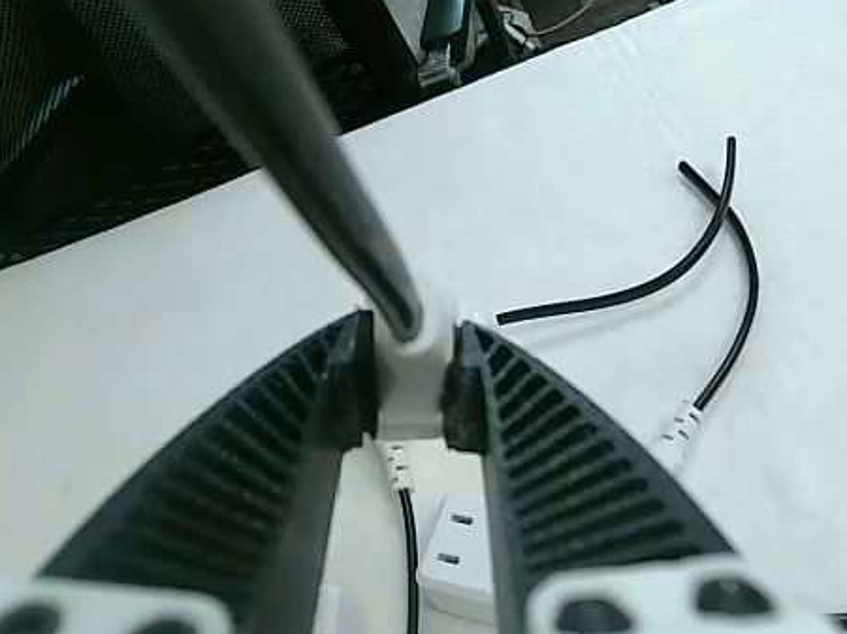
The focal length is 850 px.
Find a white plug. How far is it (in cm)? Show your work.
Position in the image: (456, 565)
Edges: (451, 495), (457, 615)
Size in pixels = sqrt((457 - 451)^2 + (615 - 495)^2) = 120 px
Physical size ≈ 3.4 cm
Depth = focal length * physical size / size in pixels = 850 * 3.4 / 120 = 24.1 cm
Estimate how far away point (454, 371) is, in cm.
12.5
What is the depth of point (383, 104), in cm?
63.4
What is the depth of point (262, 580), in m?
0.08
